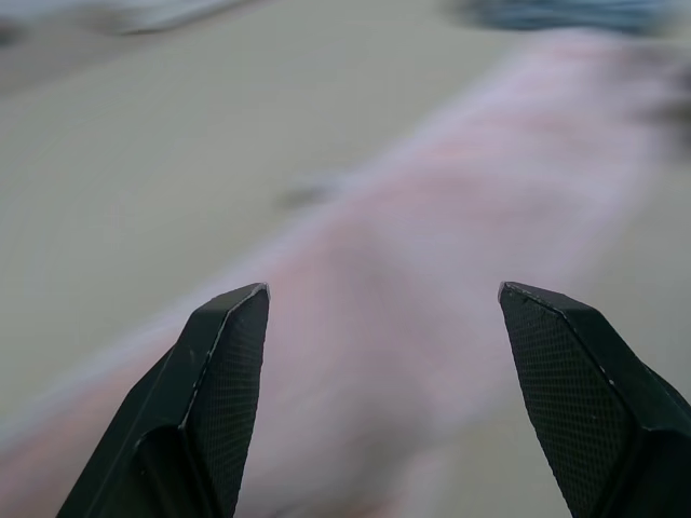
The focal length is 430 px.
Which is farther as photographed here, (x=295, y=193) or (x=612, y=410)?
(x=295, y=193)

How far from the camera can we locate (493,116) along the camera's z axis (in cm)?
28.6

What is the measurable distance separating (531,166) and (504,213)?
4.8 cm

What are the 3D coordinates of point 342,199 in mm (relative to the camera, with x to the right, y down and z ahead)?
(-2, -33, 226)

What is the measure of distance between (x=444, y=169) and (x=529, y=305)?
16.6 centimetres

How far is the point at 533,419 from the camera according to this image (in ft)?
0.287

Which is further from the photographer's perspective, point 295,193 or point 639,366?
point 295,193

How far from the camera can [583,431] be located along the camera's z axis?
0.225 ft

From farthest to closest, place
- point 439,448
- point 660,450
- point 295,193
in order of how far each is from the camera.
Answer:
point 295,193 > point 439,448 > point 660,450

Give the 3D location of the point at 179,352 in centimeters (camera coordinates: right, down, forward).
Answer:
(-2.7, 1.5, 6.7)

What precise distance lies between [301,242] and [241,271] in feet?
0.103

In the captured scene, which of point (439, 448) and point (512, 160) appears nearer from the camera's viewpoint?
point (439, 448)

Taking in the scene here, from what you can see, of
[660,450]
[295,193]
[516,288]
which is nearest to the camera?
[660,450]

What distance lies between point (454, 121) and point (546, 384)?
0.234 m

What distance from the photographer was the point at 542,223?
21.0 centimetres

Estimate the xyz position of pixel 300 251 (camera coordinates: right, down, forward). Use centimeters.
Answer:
(-2.1, -0.4, 19.8)

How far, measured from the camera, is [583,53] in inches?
14.20

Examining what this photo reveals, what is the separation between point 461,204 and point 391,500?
147 mm

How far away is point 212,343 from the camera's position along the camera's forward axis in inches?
2.71

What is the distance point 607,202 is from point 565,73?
0.166 m

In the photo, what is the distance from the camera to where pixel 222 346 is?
7.1 cm

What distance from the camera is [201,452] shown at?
2.40 inches

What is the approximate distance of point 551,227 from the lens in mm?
209
